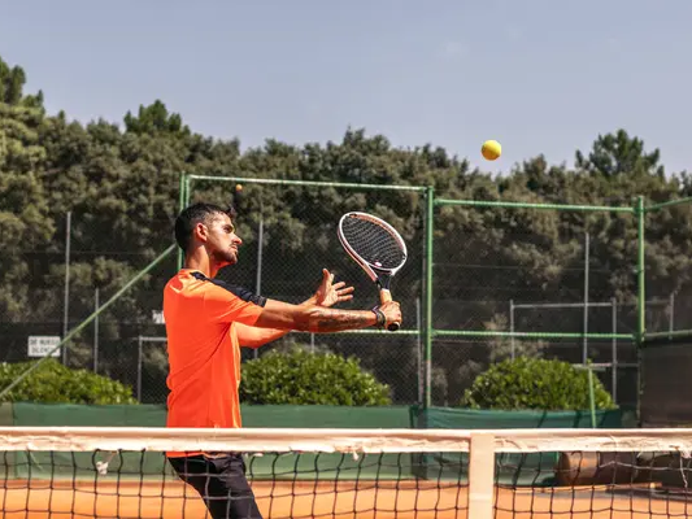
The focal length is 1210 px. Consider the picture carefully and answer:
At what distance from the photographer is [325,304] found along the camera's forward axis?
4726mm

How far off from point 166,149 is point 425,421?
21.3m

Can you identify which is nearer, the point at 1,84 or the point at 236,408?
the point at 236,408

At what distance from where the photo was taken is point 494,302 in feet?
61.1

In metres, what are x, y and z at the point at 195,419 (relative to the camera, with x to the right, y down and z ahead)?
(-0.57, 0.61, 4.58)

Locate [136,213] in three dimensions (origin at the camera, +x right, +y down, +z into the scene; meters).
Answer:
(-5.26, -1.16, 30.34)

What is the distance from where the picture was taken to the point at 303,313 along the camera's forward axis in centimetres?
453

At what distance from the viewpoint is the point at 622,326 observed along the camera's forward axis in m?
21.0

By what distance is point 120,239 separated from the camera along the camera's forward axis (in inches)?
930

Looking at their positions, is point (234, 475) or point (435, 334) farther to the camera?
point (435, 334)

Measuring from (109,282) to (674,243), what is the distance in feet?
50.7

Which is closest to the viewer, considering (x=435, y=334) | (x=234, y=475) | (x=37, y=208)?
(x=234, y=475)

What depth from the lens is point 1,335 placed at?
1947cm

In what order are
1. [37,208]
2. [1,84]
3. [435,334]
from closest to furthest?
[435,334], [37,208], [1,84]

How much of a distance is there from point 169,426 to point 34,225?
81.2 feet

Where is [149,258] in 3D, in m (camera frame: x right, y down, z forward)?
(-3.56, -0.01, 21.91)

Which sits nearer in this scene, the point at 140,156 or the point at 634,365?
the point at 634,365

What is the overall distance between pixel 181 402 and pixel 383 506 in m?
7.62

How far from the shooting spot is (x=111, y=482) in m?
13.0

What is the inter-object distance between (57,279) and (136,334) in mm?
3438

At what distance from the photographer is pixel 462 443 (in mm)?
4809

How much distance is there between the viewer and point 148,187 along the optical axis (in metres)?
31.4

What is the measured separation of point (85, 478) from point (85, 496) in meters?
1.75
